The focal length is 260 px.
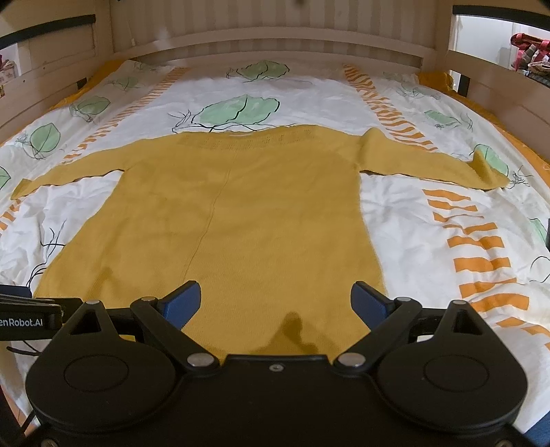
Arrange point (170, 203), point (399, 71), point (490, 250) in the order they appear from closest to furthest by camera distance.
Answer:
1. point (490, 250)
2. point (170, 203)
3. point (399, 71)

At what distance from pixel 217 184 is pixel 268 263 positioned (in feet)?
0.54

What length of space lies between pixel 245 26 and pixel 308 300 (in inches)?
52.46

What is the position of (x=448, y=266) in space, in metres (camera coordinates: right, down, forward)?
(0.184, 0.044, 0.230)

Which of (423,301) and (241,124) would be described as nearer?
(423,301)

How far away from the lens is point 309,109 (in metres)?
0.58

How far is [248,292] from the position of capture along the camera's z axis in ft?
0.71

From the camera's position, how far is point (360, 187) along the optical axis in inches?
13.34

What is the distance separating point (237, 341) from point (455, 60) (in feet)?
4.43

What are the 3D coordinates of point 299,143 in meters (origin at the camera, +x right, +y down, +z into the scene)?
(0.038, -0.142, 0.429)

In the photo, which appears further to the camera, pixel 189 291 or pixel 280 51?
pixel 280 51

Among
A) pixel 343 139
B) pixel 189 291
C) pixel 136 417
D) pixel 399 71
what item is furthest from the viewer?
pixel 399 71

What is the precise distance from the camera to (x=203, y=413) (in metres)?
0.04

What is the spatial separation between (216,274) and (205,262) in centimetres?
2.0

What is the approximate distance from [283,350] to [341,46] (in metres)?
1.35

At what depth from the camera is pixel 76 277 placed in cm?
22.0

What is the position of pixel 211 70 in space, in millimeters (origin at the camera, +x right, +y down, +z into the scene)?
(-301, -705, 985)

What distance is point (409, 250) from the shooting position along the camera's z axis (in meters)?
0.25

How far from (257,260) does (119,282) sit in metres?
0.15

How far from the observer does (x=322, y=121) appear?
0.52m

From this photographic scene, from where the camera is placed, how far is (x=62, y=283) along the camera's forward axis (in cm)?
20.9

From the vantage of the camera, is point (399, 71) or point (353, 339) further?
point (399, 71)

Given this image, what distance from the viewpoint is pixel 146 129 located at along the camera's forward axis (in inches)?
22.43
